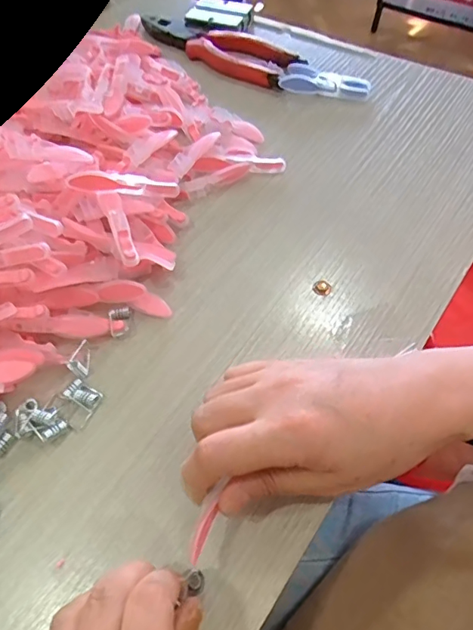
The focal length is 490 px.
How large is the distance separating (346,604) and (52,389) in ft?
0.721

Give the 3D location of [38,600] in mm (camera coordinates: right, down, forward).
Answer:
(-98, 142, 242)

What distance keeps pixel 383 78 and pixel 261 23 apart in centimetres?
16.1

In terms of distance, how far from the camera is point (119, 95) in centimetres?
41.0

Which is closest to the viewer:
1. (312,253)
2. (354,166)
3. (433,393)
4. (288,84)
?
(433,393)

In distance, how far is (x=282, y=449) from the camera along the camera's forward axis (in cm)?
21.3

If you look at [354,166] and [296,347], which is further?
[354,166]

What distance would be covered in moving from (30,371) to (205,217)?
0.168 m

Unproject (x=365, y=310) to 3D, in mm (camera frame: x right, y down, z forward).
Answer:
(84, -3, 316)

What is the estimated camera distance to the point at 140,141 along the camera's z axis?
39.3 centimetres

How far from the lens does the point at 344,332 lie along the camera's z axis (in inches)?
12.14

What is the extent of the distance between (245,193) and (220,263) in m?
0.075

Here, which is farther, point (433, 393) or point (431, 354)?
point (431, 354)

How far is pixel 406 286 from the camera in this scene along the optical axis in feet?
1.058

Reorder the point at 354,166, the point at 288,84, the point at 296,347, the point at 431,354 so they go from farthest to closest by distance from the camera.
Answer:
1. the point at 288,84
2. the point at 354,166
3. the point at 296,347
4. the point at 431,354

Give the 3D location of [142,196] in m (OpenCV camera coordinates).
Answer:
(-0.069, -0.087, 0.358)

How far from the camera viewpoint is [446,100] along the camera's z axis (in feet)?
1.371

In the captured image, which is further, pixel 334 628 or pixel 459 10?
pixel 459 10

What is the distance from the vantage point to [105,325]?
319 mm

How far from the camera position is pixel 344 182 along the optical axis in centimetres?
37.8

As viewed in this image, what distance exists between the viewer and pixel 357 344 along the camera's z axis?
30.4 cm

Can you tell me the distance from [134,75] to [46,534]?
378 mm

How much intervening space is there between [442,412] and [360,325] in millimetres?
91
